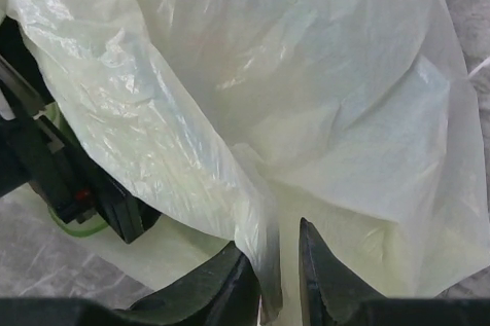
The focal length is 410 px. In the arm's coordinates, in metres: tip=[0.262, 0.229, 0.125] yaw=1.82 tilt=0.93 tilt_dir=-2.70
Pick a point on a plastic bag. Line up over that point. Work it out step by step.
Plastic bag: pixel (317, 91)
Where the gripper would land: (324, 217)
Gap right in the image: about -0.004 m
Gap up in the image: about 0.073 m
Image right, in the arm's axes = (cos(yaw), sin(yaw)) = (cos(1.82), sin(1.82)) = (-0.247, 0.969)
Image up, in the arm's axes = (-sin(yaw), cos(yaw)) = (-0.969, -0.247)
Move = gap right * image right + gap up * image up = -0.004 * (-0.247, 0.969) + 0.073 * (-0.969, -0.247) = (-0.070, -0.022) m
New position = tip + move = (0.262, 0.229) + (-0.070, -0.022) = (0.192, 0.207) m
Distance to move = sqrt((-0.070)^2 + (-0.022)^2) = 0.073 m
Lined up before the move (within 0.02 m)? 0.073 >= 0.02, so no
